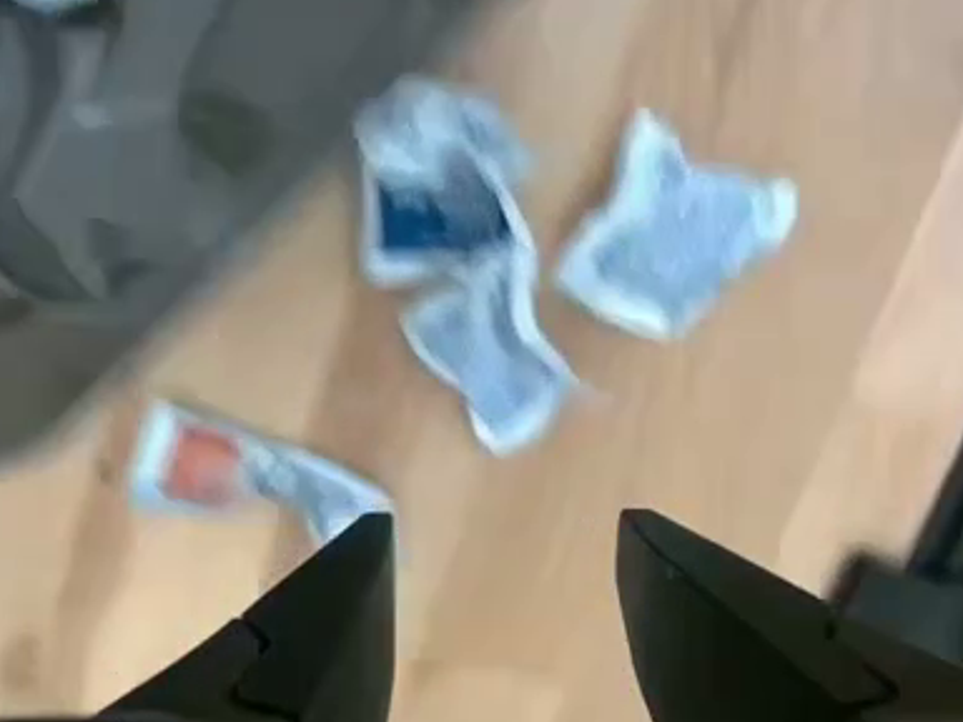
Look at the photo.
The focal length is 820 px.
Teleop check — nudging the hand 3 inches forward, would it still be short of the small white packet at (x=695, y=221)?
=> Yes
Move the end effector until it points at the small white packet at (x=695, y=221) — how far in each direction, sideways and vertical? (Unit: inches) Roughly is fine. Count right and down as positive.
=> 2, -1
